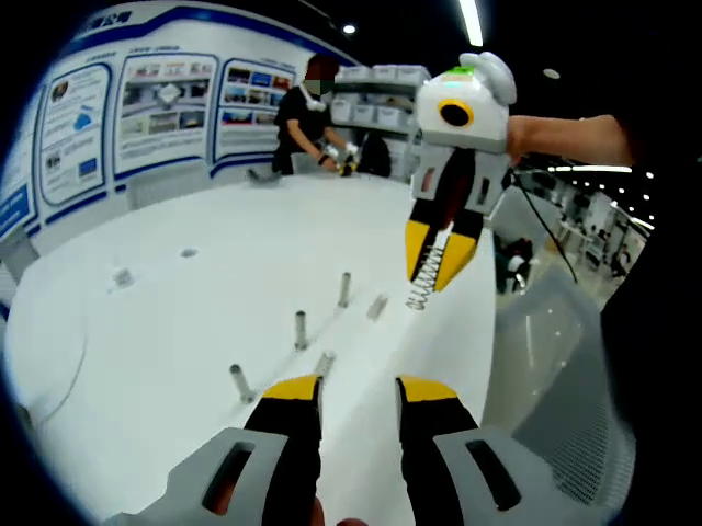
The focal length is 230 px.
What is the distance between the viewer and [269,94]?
73.86 inches

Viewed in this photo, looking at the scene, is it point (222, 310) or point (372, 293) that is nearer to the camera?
point (222, 310)

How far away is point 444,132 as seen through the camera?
0.511 feet

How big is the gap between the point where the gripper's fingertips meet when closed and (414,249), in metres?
0.106

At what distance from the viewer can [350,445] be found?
17.7 cm

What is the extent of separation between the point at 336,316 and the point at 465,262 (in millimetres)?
223

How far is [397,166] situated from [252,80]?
6.027 ft

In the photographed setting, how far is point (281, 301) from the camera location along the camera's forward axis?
34.7 centimetres

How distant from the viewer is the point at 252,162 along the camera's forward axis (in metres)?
2.195

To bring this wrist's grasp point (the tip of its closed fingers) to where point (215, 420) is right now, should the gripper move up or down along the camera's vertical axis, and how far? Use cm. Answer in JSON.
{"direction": "down", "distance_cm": 9.5}

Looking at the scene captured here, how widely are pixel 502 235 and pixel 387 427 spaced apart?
1.328 m

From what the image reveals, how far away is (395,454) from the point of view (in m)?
0.171

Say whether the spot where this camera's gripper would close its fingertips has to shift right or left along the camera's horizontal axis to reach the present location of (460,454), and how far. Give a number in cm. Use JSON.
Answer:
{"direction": "right", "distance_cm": 2.6}

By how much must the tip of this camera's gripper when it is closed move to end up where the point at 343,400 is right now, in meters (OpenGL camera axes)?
(-0.015, -0.084, -0.106)

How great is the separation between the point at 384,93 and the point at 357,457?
3.165 meters

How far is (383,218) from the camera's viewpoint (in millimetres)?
789

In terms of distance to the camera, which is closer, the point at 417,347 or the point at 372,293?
the point at 417,347

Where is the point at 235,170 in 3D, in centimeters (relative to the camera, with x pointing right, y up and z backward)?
(-124.3, 101.8, -205.0)

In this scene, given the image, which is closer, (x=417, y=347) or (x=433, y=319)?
(x=417, y=347)

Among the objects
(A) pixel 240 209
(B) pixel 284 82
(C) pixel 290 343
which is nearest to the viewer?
(C) pixel 290 343

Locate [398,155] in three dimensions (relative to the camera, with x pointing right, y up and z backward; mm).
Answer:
(490, 1254, -2341)

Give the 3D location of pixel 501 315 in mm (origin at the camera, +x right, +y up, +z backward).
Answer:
(288, -92, -384)

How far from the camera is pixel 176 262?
14.95 inches

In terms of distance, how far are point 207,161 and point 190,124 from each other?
1.444 feet

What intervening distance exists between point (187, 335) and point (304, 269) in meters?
0.248

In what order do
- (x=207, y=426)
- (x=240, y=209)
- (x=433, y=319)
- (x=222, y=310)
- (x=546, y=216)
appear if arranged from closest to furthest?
(x=207, y=426), (x=222, y=310), (x=433, y=319), (x=240, y=209), (x=546, y=216)

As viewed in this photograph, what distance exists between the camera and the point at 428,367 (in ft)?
0.902
